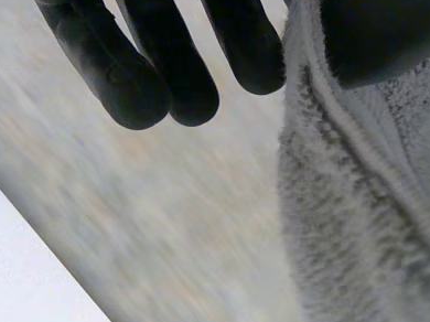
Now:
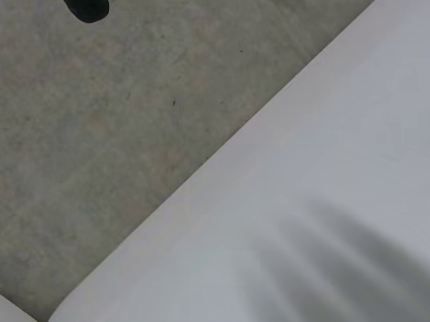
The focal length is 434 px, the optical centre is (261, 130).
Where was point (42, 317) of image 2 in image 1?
out of view
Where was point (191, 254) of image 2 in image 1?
out of view
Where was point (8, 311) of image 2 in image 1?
out of view
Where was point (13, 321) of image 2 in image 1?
out of view
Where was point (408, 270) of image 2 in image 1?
out of view
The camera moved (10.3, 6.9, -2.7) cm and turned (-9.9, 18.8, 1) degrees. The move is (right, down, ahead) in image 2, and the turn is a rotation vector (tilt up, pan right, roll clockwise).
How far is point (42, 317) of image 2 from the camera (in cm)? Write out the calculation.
In image 1: out of view, so can't triangulate
Depth by eye ≈ 62.6 cm
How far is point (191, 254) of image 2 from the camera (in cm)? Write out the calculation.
In image 1: out of view, so can't triangulate
Depth by eye ≈ 46.9 cm
